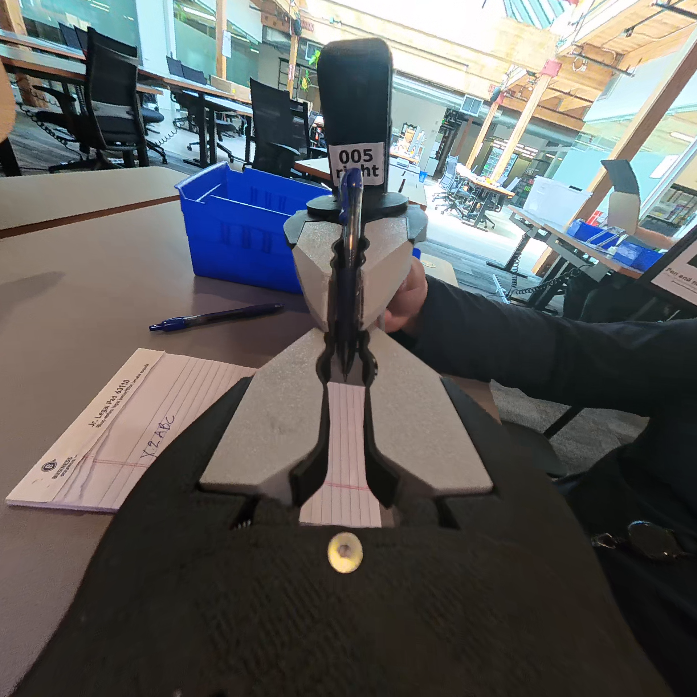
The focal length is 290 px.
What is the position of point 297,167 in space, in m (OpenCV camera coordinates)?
(-0.277, -0.973, 1.575)

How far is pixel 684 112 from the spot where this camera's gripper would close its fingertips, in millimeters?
6059

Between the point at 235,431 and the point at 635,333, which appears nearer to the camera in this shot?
the point at 235,431

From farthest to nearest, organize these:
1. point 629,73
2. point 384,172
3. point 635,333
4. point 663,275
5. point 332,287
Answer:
point 629,73, point 663,275, point 635,333, point 384,172, point 332,287

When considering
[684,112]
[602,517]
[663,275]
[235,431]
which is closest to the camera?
[235,431]

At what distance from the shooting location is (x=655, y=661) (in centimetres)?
20.1

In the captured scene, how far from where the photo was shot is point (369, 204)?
0.648 ft

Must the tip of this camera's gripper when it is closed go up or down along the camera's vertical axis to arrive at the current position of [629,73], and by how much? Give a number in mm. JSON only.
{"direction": "up", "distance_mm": 4073}

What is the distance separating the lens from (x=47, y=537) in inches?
5.74

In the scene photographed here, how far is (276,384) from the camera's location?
0.302 ft

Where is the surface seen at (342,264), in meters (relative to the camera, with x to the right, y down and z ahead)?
(-0.003, -0.044, 0.152)

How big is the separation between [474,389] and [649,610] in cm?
20.0

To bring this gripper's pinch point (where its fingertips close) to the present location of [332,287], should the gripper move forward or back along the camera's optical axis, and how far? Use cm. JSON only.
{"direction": "back", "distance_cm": 2.6}

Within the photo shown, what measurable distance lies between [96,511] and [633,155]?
16.109 ft

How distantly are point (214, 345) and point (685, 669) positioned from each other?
16.52 inches

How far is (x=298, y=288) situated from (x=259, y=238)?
0.08 m

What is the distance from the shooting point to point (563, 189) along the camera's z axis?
9.709ft

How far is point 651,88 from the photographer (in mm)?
3925

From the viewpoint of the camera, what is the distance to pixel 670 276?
73.9cm

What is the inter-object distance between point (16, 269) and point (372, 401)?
1.342 ft

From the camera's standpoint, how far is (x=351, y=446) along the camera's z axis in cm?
23.3

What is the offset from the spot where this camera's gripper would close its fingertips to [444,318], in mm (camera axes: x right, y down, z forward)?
(101, -17, 156)

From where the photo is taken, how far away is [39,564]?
0.14 meters

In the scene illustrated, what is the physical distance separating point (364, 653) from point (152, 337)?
0.30 metres

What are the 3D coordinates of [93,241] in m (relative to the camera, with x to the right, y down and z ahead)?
(-0.323, -0.135, 0.371)

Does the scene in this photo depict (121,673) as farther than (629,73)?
No

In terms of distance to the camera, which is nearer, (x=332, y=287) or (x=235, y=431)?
(x=235, y=431)
